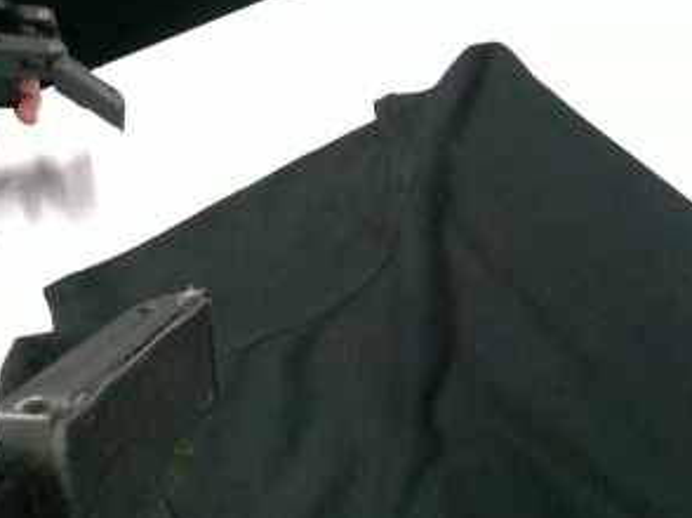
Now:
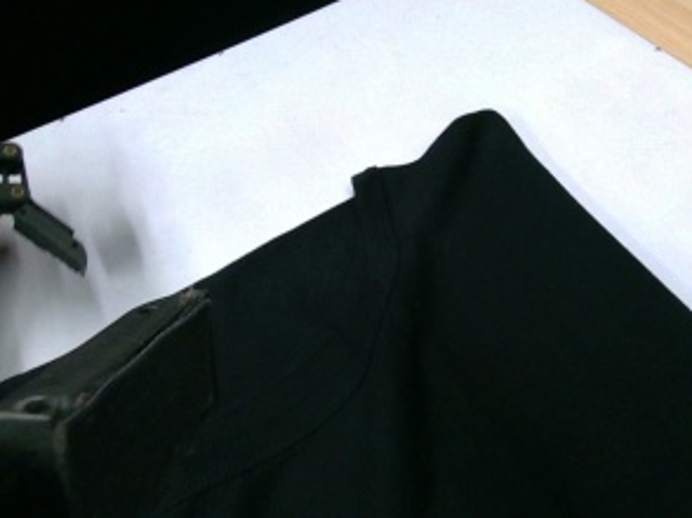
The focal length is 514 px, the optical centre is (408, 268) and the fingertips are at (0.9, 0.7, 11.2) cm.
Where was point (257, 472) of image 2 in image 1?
[299, 331]
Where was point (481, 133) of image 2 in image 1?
[489, 61]
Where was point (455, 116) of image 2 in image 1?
[465, 46]
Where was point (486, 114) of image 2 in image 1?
[492, 45]
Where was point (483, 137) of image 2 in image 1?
[491, 64]
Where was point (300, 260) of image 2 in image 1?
[328, 170]
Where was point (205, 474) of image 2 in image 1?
[253, 334]
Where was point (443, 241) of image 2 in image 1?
[458, 149]
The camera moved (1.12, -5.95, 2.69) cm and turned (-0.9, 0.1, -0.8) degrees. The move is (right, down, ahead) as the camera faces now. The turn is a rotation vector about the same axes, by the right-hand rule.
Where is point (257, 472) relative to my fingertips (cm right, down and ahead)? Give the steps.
In image 1: (299, 331)
Lens distortion: small
Without the rotation = (299, 331) rotated by (0.9, -0.1, 0.8) degrees = (297, 321)
Parallax in y = 321 − 472 = -151 px
Pixels from centre = 321 − 268 = 53 px
Depth = (focal length × move down − pixels from centre × move ahead) / parallax = (514 × (-5.95) − 53 × 2.69) / (-151) = (-3058.3 − 142.57) / (-151) = -3200.87 / (-151) = 21.2 cm
Right of the camera = (x − centre x) × depth / focal length = (257 − 408) × 21.2 / 514 = -6.2 cm
Down from the camera = (y − centre y) × depth / focal length = (472 − 268) × 21.2 / 514 = 8.4 cm
From the fingertips = (right, down, depth) − fingertips = (-6.2, 8.4, 21.2) − (0.9, 0.7, 11.2) = (-7.1, 7.7, 10.0) cm
Between the fingers? no
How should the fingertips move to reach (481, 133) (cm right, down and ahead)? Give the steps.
In image 1: (489, 61)
Lens distortion: small
Without the rotation = (489, 61) rotated by (0.9, -0.1, 0.8) degrees = (492, 53)
Parallax in y = 53 − 133 = -80 px
Pixels from centre = 53 − 268 = -215 px
Depth = (focal length × move down − pixels from centre × move ahead) / parallax = (514 × (-5.95) − (-215) × 2.69) / (-80) = (-3058.3 − (-578.35)) / (-80) = -2479.95 / (-80) = 31.0 cm
Right of the camera = (x − centre x) × depth / focal length = (481 − 408) × 31.0 / 514 = 4.4 cm
Down from the camera = (y − centre y) × depth / focal length = (133 − 268) × 31.0 / 514 = -8.1 cm
From the fingertips = (right, down, depth) − fingertips = (4.4, -8.1, 31.0) − (0.9, 0.7, 11.2) = (3.5, -8.8, 19.8) cm
Between the fingers? no
